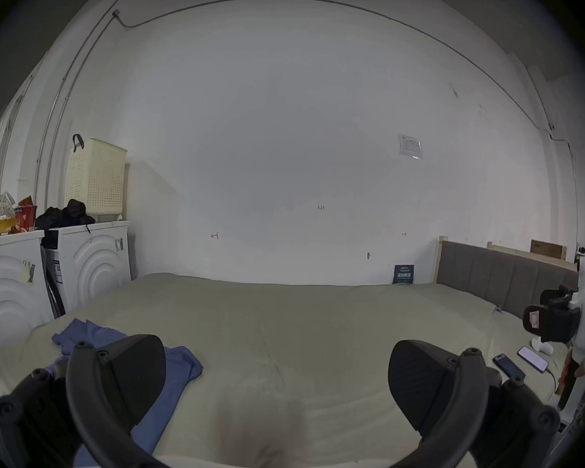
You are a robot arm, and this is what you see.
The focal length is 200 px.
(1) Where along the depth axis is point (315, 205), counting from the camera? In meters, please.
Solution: Close to 1.195 meters.
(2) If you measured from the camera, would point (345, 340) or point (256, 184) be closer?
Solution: Point (345, 340).
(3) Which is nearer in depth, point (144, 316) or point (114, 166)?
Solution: Point (144, 316) is in front.
